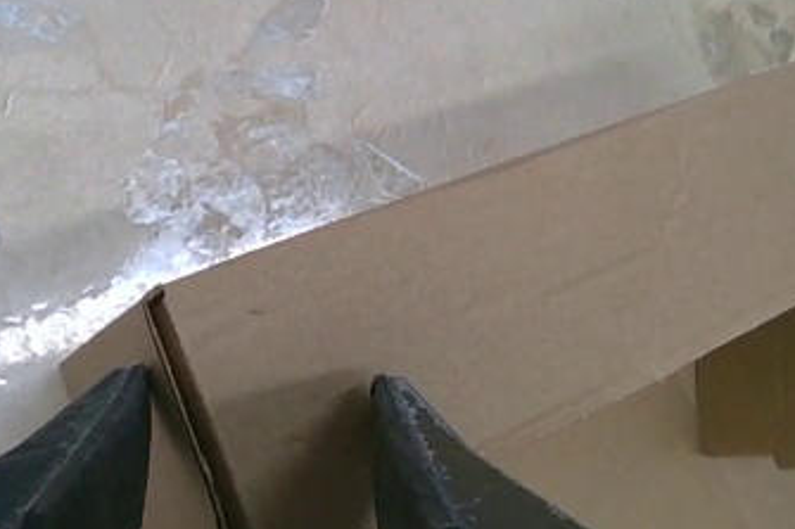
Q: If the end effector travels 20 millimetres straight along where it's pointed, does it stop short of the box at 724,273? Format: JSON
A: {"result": true}
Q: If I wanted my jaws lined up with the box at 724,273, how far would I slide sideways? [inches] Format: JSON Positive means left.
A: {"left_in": -3.6}
